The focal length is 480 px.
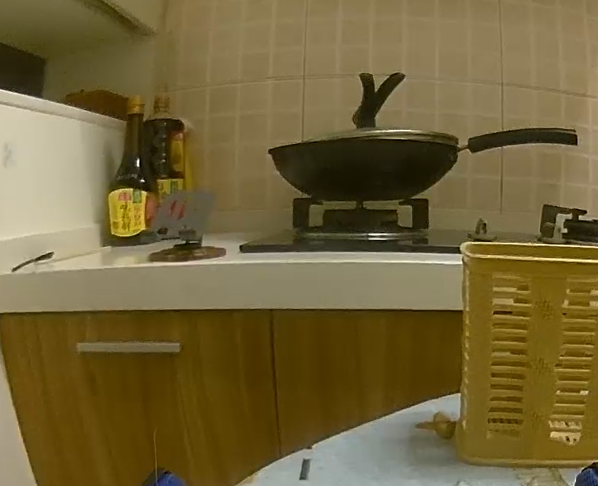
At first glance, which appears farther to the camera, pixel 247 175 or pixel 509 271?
pixel 247 175

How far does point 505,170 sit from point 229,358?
0.787m

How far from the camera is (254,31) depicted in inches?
42.04

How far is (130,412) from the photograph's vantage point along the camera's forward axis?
547mm

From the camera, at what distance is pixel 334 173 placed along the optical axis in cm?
70.8

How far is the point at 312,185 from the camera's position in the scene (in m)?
0.745

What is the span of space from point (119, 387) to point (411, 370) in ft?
1.142

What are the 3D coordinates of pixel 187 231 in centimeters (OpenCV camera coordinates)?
(-12.3, -1.5, 52.6)

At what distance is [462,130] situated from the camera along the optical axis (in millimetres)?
1023

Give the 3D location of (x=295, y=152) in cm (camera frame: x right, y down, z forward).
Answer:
(-0.7, -13.4, 71.5)

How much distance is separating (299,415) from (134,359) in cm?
20.6

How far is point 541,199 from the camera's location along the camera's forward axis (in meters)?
1.007

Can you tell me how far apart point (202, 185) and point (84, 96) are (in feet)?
1.147

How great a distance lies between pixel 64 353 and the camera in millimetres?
549

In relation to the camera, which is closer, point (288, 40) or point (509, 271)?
point (509, 271)

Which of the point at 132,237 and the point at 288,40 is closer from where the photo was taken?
the point at 132,237

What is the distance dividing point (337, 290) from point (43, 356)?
39.0cm

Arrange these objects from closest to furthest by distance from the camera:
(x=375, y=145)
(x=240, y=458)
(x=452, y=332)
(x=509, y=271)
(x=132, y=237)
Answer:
(x=509, y=271) → (x=452, y=332) → (x=240, y=458) → (x=375, y=145) → (x=132, y=237)

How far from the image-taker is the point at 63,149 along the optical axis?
74.6cm

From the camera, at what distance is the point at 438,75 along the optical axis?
3.350ft

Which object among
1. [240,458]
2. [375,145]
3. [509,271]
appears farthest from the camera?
[375,145]

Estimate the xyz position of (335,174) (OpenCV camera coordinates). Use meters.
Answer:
(0.052, -0.101, 0.711)

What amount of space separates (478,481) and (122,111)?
955mm
